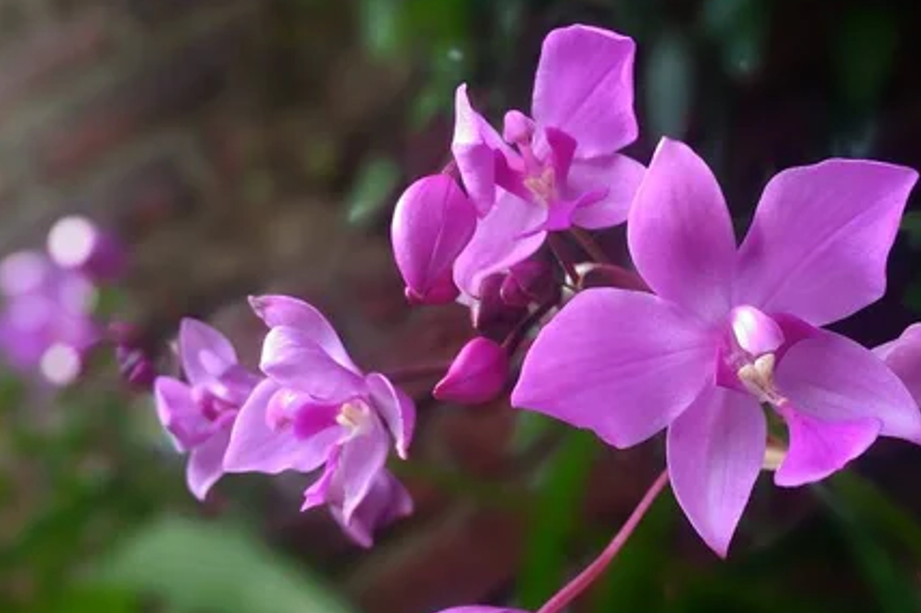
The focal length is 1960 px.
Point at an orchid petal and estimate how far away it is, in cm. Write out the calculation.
Location: (617, 365)
Opposite edges: (516, 385), (715, 350)
Size in the image = sqrt((715 - 516)**2 + (385 - 350)**2) = 202 px
Real size ~ 2.0 cm
Distance from the camera = focal length * real size / size in the image = 1960 * 2.0 / 202 = 19.4 cm
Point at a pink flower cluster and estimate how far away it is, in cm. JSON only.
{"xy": [648, 380], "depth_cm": 19.3}
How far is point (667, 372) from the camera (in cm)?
19.4
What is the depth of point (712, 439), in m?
0.197
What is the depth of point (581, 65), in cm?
19.8
